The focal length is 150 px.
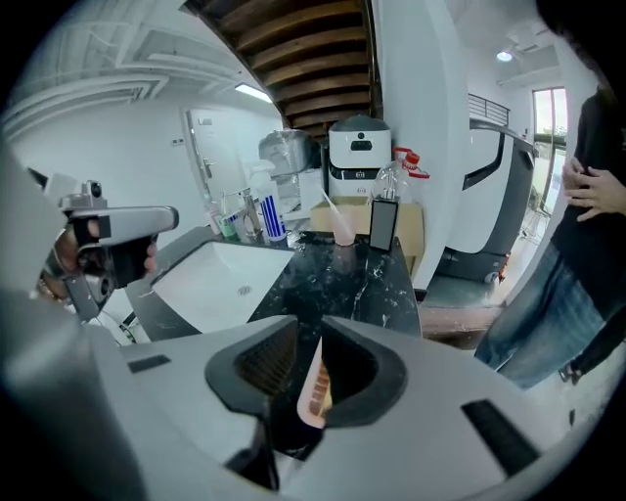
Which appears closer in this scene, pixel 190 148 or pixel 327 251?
pixel 327 251

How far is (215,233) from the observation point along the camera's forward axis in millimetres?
594

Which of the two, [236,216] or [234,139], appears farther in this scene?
[234,139]

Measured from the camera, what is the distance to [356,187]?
1.184 metres

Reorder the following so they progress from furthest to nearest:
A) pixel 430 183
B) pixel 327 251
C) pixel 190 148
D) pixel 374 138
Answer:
pixel 190 148, pixel 374 138, pixel 430 183, pixel 327 251

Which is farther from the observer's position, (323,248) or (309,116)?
(309,116)

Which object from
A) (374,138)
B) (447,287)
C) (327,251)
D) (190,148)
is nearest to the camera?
(327,251)

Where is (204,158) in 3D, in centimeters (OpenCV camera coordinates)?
(-180.4, -145.8, 194.0)

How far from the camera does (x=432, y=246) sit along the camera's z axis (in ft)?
1.984

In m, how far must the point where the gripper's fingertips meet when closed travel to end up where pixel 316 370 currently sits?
0.122

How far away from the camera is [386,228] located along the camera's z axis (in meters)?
0.338

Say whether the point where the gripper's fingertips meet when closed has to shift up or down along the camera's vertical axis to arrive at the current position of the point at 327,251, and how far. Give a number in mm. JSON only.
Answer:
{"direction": "up", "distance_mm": 33}

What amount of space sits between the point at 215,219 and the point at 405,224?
879 mm

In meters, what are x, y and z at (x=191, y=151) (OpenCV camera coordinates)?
(-1.918, -1.483, 1.702)

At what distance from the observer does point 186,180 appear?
1761 mm

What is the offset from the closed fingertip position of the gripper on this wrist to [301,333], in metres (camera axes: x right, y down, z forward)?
(-0.010, 0.090, 0.110)

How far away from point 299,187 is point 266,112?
3700 mm

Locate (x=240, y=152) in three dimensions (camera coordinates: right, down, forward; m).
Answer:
(-1.509, -1.938, 2.608)

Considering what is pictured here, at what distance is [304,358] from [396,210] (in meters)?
0.339

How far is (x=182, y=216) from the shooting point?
181.3 cm

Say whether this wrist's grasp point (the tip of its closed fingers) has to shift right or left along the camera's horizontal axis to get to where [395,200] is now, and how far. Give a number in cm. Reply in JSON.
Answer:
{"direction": "right", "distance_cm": 20.2}

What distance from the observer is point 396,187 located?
26.05 inches

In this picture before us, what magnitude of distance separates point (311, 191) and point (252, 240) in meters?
0.684

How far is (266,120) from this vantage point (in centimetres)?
304.7

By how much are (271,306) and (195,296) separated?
14.37 inches

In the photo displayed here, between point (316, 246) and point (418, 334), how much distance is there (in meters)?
0.325

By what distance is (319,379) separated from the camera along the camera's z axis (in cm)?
14.7
